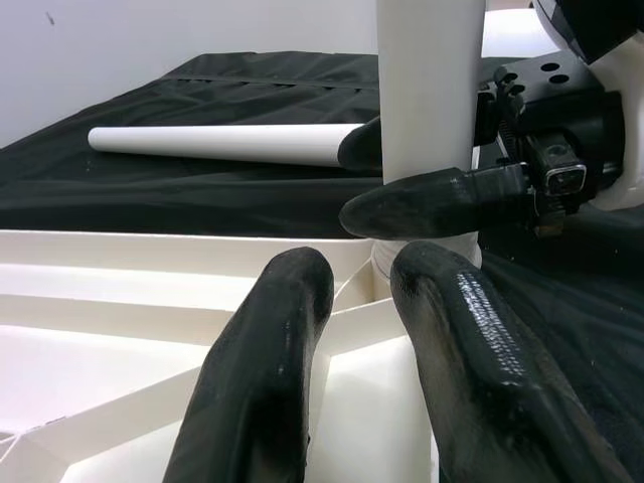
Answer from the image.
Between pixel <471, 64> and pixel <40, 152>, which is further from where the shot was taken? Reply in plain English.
Pixel <40, 152> sits farther back.
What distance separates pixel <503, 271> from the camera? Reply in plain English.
I'd estimate 23.1 cm.
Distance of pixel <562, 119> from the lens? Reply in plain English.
Estimated at 14.6 cm.
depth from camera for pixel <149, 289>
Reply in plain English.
Around 25.0 cm.
